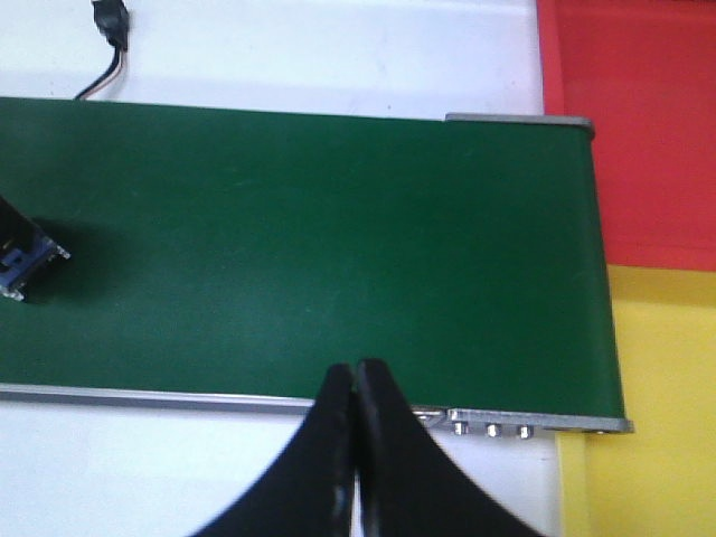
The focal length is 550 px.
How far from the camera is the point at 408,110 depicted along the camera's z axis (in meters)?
0.379

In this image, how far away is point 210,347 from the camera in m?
0.245

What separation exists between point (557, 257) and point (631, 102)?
0.181 metres

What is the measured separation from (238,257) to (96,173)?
3.37 inches

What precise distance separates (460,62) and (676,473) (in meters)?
0.289

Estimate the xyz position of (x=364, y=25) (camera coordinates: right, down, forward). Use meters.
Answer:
(0.007, -0.170, 0.408)

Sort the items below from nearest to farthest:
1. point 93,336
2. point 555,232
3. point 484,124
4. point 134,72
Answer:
1. point 93,336
2. point 555,232
3. point 484,124
4. point 134,72

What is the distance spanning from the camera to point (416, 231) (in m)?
0.268

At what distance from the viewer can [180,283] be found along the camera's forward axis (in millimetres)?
256

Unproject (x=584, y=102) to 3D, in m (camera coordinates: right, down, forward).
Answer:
(0.157, -0.104, 0.378)

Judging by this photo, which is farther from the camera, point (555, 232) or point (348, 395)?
point (555, 232)

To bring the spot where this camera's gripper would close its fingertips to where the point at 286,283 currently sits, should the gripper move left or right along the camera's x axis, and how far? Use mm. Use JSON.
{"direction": "left", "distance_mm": 34}

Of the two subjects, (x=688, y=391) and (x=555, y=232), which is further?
(x=688, y=391)

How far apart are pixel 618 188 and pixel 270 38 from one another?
26.0 centimetres

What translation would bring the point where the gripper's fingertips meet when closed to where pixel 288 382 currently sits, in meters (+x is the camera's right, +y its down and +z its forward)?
(-0.032, 0.023, 0.124)

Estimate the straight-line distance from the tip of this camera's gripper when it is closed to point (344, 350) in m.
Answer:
0.130

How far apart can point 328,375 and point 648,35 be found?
1.348 ft

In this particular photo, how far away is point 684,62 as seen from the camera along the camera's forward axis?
0.394 m

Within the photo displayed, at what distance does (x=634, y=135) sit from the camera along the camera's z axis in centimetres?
36.8

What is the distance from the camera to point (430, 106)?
380 millimetres

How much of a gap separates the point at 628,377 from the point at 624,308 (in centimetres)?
4.0

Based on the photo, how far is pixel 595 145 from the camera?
364 millimetres

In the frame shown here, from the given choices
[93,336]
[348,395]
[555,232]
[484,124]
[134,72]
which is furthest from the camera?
[134,72]

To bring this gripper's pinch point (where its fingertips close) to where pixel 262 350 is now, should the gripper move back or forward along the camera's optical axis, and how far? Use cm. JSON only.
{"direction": "forward", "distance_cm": 12.9}

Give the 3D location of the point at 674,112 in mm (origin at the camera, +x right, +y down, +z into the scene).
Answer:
(217, -97, 377)

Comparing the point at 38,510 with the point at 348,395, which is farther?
the point at 38,510

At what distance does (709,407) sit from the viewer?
1.000 feet
